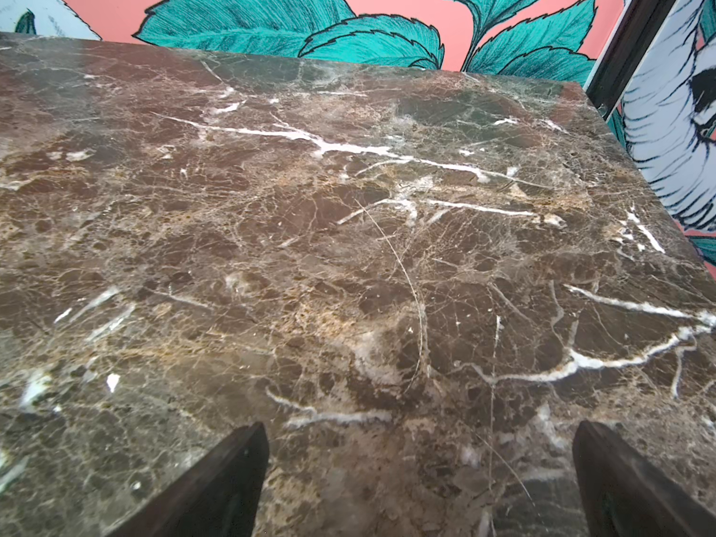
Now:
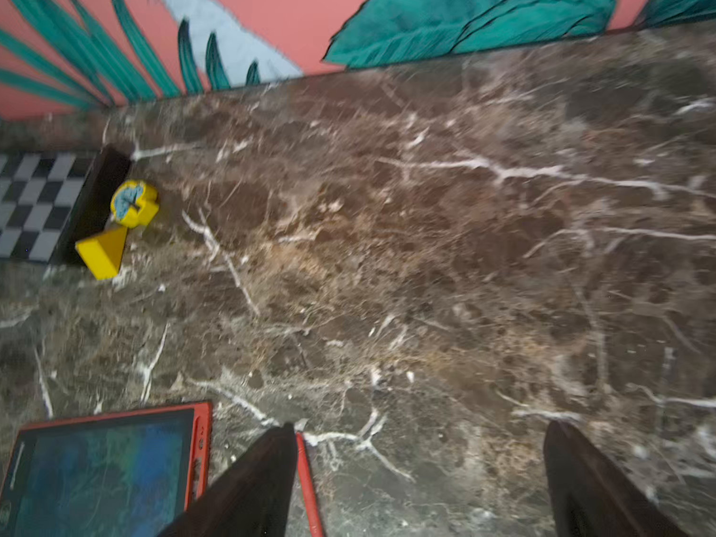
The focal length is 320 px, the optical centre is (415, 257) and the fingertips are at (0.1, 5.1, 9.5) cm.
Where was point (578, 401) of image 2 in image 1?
[389, 392]
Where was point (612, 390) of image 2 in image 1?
[434, 372]
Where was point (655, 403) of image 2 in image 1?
[487, 384]
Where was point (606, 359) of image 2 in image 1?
[427, 334]
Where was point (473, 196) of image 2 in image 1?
[286, 162]
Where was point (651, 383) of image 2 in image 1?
[481, 359]
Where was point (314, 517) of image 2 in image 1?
out of view
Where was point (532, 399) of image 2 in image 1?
[322, 398]
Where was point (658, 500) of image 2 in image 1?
[496, 531]
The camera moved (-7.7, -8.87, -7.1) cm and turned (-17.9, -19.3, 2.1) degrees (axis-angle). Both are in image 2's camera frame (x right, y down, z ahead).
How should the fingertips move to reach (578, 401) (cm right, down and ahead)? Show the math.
Match in image 1: (389, 392)
Lens distortion: small
With the camera's turn undone = (389, 392) rotated by (17.9, 19.3, -2.1) degrees = (500, 285)
Shift in y = 285 - 401 = -116 px
Pixels from centre = 285 - 257 = 28 px
Depth = (focal length · move down - pixels from centre · move ahead) / shift = (320 · (-8.87) - 28 · (-7.1)) / (-116) = (-2838.4 - (-198.8)) / (-116) = -2639.6 / (-116) = 22.8 cm
Right of the camera ≈ 11.7 cm
Down from the camera ≈ 9.5 cm
Offset = (right, down, depth) - fingertips = (11.7, 9.5, 22.8) - (0.1, 5.1, 9.5) = (11.6, 4.4, 13.3) cm
Would the fingertips close on that exact spot? no
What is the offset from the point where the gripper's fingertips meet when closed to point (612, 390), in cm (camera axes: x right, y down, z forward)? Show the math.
Match in image 1: (434, 372)
Lens distortion: small
With the camera's turn undone = (434, 372) rotated by (17.9, 19.3, -2.1) degrees = (547, 269)
Shift in y = 269 - 390 = -121 px
Pixels from centre = 269 - 257 = 12 px
Depth = (focal length · move down - pixels from centre · move ahead) / shift = (320 · (-8.87) - 12 · (-7.1)) / (-121) = (-2838.4 - (-85.2)) / (-121) = -2753.2 / (-121) = 22.8 cm
Right of the camera ≈ 14.1 cm
Down from the camera ≈ 8.8 cm
Offset = (right, down, depth) - fingertips = (14.1, 8.8, 22.8) - (0.1, 5.1, 9.5) = (14.0, 3.7, 13.3) cm
Would the fingertips close on that exact spot? no
